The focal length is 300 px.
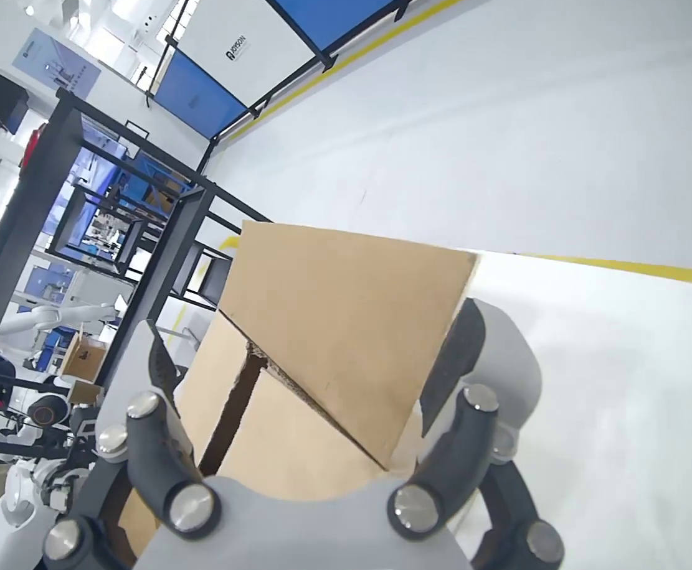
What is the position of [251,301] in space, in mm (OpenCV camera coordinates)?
(-96, 19, 302)

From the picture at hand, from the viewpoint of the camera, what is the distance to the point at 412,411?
0.506ft

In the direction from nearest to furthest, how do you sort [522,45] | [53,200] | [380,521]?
[380,521] → [53,200] → [522,45]

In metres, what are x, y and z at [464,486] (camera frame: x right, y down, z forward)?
(0.024, 0.041, 0.062)

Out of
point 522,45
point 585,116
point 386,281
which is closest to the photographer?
point 386,281

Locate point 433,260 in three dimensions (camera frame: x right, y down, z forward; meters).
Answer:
(0.046, -0.012, 0.161)

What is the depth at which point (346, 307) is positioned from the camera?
0.655 feet

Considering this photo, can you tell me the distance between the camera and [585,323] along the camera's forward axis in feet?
0.83

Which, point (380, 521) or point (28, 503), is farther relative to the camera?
point (28, 503)

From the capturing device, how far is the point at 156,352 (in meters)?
0.09

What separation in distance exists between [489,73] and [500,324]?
5.413 feet

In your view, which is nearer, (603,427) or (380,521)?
(380,521)

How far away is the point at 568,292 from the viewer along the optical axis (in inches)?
10.69

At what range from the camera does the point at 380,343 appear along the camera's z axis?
17.3 centimetres

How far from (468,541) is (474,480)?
0.25 metres

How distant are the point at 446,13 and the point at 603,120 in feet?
4.52

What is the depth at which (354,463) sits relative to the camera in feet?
0.53

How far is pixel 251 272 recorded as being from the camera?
0.32 metres

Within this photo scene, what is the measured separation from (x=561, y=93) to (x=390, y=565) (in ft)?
4.69

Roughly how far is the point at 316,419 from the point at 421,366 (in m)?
0.09

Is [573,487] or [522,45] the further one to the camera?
[522,45]

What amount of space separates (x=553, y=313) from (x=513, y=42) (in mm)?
1588

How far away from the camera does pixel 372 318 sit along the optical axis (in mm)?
181
